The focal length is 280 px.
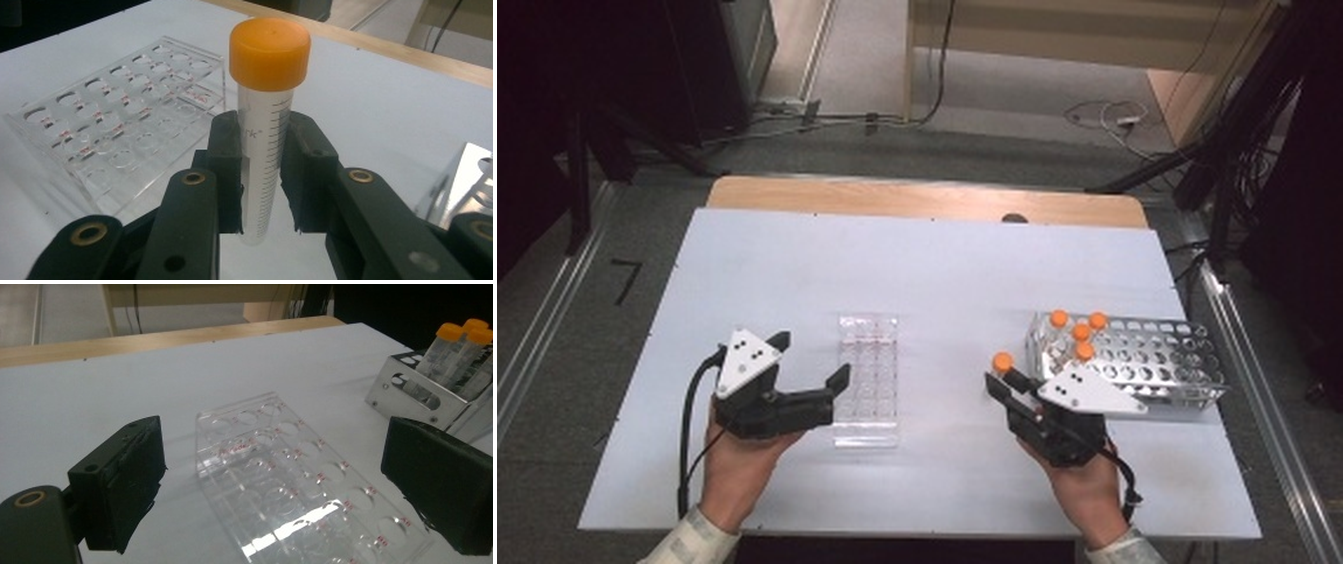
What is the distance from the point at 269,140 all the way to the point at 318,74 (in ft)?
1.00

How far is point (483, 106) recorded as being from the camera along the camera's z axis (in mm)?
323

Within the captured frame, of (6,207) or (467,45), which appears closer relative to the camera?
(6,207)

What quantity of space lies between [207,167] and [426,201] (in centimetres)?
18.6

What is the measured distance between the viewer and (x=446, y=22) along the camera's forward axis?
122.9 cm

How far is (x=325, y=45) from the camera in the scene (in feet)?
1.38

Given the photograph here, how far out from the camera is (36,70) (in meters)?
0.36

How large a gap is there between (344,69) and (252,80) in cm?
34.5

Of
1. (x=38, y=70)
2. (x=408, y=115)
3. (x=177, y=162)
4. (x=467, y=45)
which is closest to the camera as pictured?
(x=177, y=162)

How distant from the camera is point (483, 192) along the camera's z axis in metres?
0.14

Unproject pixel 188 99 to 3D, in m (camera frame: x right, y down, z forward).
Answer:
(-0.057, -0.039, 0.274)

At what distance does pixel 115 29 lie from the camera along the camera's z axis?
1.496 ft

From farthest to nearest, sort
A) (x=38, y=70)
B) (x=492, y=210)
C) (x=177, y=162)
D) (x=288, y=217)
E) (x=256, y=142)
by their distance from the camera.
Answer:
(x=38, y=70), (x=177, y=162), (x=288, y=217), (x=492, y=210), (x=256, y=142)

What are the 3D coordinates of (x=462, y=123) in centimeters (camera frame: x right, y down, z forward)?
(23.1, -1.8, 30.2)

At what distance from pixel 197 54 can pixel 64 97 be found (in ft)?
0.38

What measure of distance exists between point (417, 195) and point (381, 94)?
143 mm

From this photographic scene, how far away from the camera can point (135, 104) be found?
8.22 inches

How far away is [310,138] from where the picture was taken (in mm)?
84

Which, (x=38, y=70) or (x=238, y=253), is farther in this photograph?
(x=38, y=70)

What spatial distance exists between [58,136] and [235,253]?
5.65 inches

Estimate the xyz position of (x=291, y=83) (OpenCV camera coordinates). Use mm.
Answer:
(11, -14, 68)

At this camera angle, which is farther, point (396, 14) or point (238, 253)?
point (396, 14)

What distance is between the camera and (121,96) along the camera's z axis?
0.22 meters
